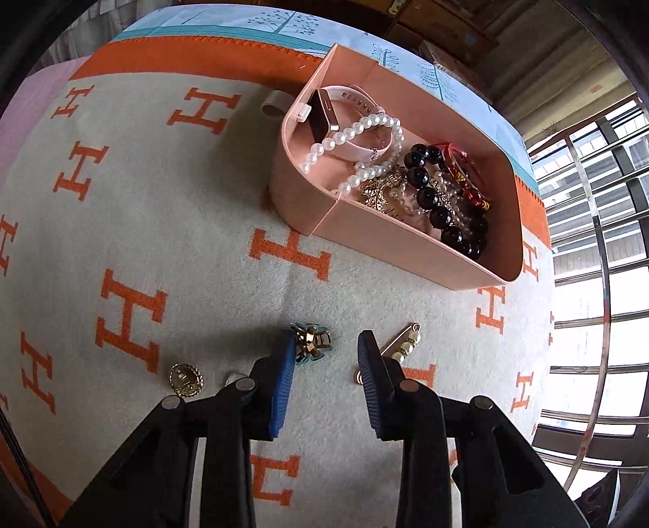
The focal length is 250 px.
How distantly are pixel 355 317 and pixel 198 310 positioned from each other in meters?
0.09

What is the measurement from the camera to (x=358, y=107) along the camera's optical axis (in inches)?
6.31

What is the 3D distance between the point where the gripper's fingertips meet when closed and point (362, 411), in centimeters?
5.3

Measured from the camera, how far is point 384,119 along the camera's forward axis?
0.444 ft

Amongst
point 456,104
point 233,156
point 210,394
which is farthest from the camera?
point 456,104

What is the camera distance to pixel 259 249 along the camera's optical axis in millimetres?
132

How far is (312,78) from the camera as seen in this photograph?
104 mm

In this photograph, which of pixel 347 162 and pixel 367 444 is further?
pixel 347 162

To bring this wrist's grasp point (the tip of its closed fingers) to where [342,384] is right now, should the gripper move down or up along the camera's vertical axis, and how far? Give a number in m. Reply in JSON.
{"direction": "down", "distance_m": 0.027}

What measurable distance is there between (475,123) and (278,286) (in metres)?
0.32

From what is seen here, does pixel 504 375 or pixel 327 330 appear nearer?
pixel 327 330

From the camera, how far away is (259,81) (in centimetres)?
15.0

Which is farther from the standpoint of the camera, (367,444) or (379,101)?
(379,101)

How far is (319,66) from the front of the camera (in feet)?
0.35

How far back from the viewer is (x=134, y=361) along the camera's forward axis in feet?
0.33

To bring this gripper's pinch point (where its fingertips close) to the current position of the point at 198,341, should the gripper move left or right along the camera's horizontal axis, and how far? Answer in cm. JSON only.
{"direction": "left", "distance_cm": 6.4}

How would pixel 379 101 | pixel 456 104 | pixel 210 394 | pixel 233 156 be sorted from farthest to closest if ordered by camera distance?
1. pixel 456 104
2. pixel 379 101
3. pixel 233 156
4. pixel 210 394

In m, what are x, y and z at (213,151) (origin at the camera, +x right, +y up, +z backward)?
(-0.069, 0.078, -0.133)

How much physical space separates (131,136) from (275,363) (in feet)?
0.58

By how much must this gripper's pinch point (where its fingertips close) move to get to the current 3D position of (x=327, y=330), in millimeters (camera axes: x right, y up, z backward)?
(3, 5, -4)

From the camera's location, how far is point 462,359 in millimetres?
161

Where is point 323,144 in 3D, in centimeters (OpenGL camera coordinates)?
(0.0, 7.5, -12.9)

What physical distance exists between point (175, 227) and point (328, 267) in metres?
0.09

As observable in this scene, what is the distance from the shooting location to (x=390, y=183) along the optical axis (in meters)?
0.15

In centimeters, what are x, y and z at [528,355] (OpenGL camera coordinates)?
(22.4, -8.8, -19.2)

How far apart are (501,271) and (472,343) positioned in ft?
0.20

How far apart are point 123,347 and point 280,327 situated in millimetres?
93
